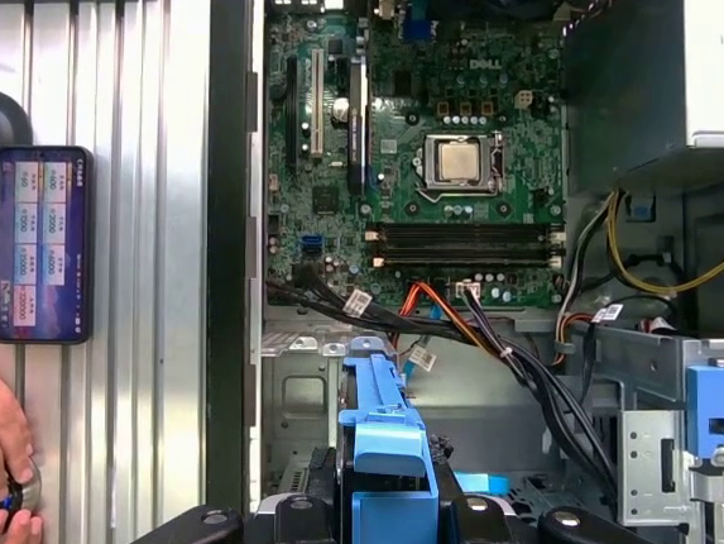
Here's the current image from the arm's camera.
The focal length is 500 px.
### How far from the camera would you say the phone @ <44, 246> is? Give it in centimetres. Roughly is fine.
Maybe 41 centimetres.

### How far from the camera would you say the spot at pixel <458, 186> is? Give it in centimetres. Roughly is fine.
Maybe 41 centimetres.

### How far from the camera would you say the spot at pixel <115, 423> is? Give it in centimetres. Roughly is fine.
Maybe 42 centimetres.

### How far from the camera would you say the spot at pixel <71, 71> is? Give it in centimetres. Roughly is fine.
Maybe 42 centimetres.

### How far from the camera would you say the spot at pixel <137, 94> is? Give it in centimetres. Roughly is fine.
Maybe 43 centimetres.

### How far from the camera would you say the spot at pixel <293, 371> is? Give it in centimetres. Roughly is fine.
Maybe 42 centimetres.

